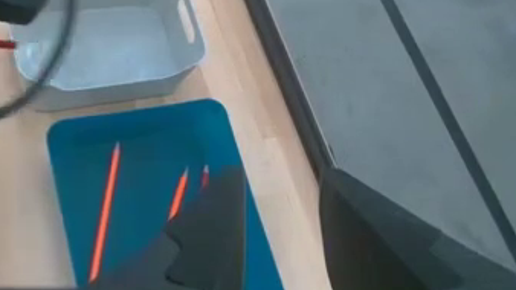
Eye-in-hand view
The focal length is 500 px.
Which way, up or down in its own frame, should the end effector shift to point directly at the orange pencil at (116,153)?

To aim directly at the orange pencil at (116,153), the end effector must shift, in its own frame, down.

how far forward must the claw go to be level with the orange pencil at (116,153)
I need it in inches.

The orange pencil at (116,153) lies ahead of the gripper tips, along the gripper axis, by 15.5 in.

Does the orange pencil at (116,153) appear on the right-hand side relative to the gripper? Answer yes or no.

no

